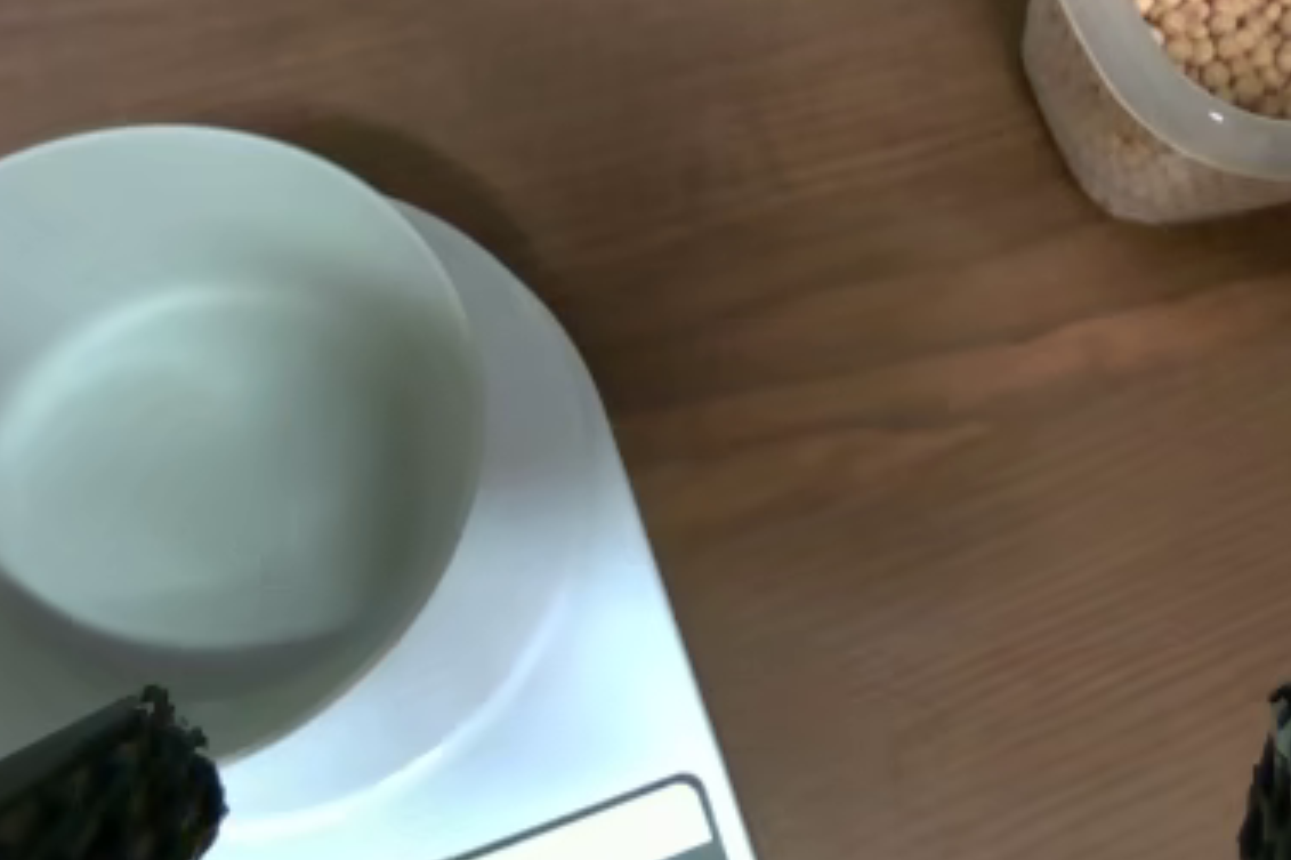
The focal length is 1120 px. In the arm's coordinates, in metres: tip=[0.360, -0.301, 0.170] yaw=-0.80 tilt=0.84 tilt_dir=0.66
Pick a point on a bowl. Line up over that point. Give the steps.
Bowl: at (107, 477)
Where the gripper would land: (642, 811)
Gap right in the image ≈ -0.113 m
Gap up in the image ≈ 0.063 m
Image right, in the arm's axes = (cos(yaw), sin(yaw)) = (cos(-0.80), sin(-0.80)) = (0.697, -0.717)
Image up, in the arm's axes = (-sin(yaw), cos(yaw)) = (0.717, 0.697)
Move = gap right × image right + gap up × image up = -0.113 × (0.697, -0.717) + 0.063 × (0.717, 0.697) = (-0.034, 0.125) m
New position = tip + move = (0.360, -0.301) + (-0.034, 0.125) = (0.326, -0.176) m
Distance to move = √((-0.034)² + 0.125²) = 0.130 m
Lined up before moving (within 0.02 m)? 0.130 ≥ 0.02, so no
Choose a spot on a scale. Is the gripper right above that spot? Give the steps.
Scale: at (481, 848)
Where the gripper would land: (642, 811)
Gap right in the image ≈ -0.032 m
Gap up in the image ≈ -0.008 m
Image right, in the arm's axes = (cos(yaw), sin(yaw)) = (cos(-0.80), sin(-0.80)) = (0.697, -0.717)
Image up, in the arm's axes = (-sin(yaw), cos(yaw)) = (0.717, 0.697)
Move = gap right × image right + gap up × image up = -0.032 × (0.697, -0.717) + (-0.008) × (0.717, 0.697) = (-0.028, 0.017) m
New position = tip + move = (0.360, -0.301) + (-0.028, 0.017) = (0.332, -0.284) m
Distance to move = √((-0.028)² + 0.017²) = 0.033 m
Lined up (within 0.02 m)? 0.033 ≥ 0.02, so no
